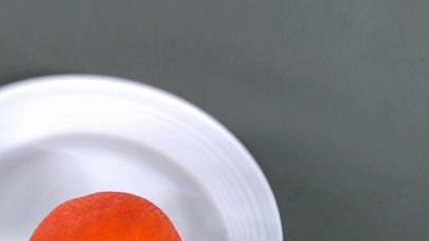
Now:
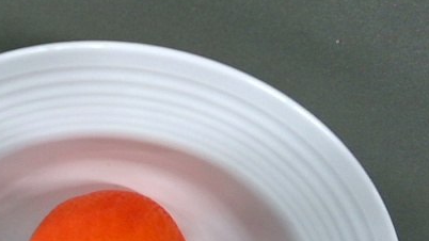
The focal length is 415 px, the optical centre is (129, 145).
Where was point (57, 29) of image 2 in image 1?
[47, 59]
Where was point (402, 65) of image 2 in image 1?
[281, 75]
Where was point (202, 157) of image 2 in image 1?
[145, 142]
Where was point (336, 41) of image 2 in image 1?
[235, 60]
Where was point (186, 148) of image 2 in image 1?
[134, 137]
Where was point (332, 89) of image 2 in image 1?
[235, 92]
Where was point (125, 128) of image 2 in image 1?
[94, 126]
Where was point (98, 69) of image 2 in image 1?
[74, 91]
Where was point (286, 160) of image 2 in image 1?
[197, 142]
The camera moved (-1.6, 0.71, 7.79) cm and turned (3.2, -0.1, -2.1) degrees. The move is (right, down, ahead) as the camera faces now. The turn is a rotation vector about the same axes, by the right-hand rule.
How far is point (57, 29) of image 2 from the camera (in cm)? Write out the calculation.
In image 1: (47, 59)
Lens distortion: small
Without the rotation = (47, 59) rotated by (-3.2, 0.1, 2.1) degrees = (51, 80)
Parallax in y = 80 - 29 = 51 px
Pixels from centre = 80 - 145 = -65 px
Depth = (focal length * move down - pixels from centre * move ahead) / parallax = (415 * 0.71 - (-65) * 7.79) / 51 = (294.65 - (-506.35)) / 51 = 801 / 51 = 15.7 cm
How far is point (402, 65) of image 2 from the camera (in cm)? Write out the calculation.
In image 1: (281, 75)
Lens distortion: small
Without the rotation = (281, 75) rotated by (-3.2, 0.1, 2.1) degrees = (283, 104)
Parallax in x = 283 - 402 = -119 px
Pixels from centre = 283 - 129 = 154 px
Depth = (focal length * move right - pixels from centre * move ahead) / parallax = (415 * (-1.6) - 154 * 7.79) / (-119) = (-664 - 1199.66) / (-119) = -1863.66 / (-119) = 15.7 cm
